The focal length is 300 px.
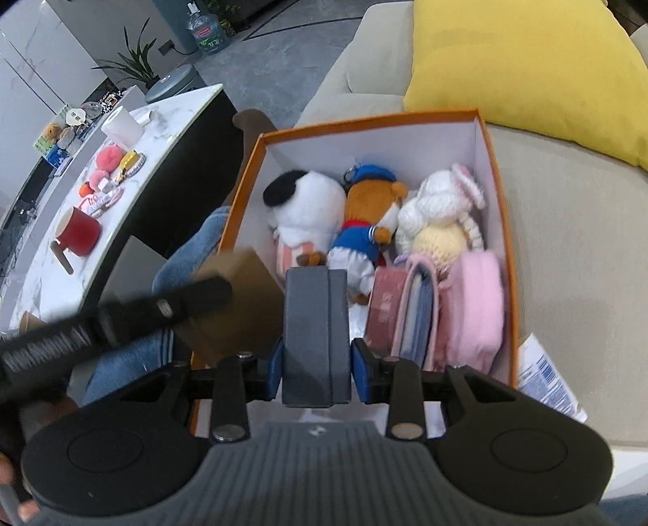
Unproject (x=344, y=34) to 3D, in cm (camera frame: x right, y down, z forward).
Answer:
(9.5, -148.0, 137.4)

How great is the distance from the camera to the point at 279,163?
0.303 meters

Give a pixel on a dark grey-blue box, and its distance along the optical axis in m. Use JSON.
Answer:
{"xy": [316, 323], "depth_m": 0.125}

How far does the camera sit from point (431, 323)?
0.175 m

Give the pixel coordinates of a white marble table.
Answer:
(62,288)

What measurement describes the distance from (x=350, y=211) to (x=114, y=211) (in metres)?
0.595

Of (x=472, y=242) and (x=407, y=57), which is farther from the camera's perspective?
(x=407, y=57)

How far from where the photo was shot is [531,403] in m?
0.061

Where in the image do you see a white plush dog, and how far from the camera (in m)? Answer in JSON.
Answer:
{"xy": [308, 202], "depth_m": 0.261}

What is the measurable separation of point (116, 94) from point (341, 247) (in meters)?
2.434

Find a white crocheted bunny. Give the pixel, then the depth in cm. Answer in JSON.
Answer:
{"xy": [441, 210], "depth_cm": 21.9}

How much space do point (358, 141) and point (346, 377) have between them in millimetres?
226

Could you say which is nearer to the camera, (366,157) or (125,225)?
(366,157)

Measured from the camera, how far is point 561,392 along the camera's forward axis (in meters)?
0.192

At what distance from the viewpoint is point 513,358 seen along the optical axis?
137 millimetres

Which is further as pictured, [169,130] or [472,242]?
[169,130]

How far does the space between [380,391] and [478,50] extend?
42.7 centimetres

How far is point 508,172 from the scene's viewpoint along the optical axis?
0.298 m

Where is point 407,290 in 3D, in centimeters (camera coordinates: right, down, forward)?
(5.1, 0.7, 19.0)

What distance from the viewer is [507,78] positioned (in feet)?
0.883

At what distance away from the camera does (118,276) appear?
1.806 feet
